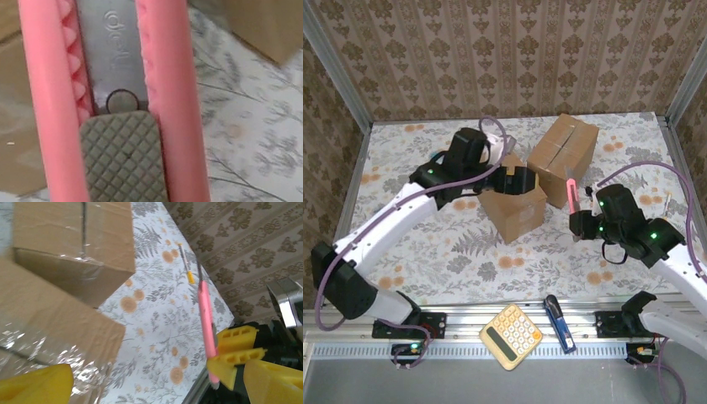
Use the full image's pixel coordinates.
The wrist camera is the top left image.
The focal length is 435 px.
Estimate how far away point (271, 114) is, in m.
0.284
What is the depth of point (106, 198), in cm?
7.3
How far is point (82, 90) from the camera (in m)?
0.072
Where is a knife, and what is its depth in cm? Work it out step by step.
Pixel: (118, 110)
Endpoints: (44, 163), (202, 142)
Size in the image = sqrt((202 - 44)^2 + (163 - 142)^2) = 159 px
Physical size ≈ 2.7 cm
Distance from the camera = focal length * physical size / size in the image = 435 * 2.7 / 159 = 7.4 cm
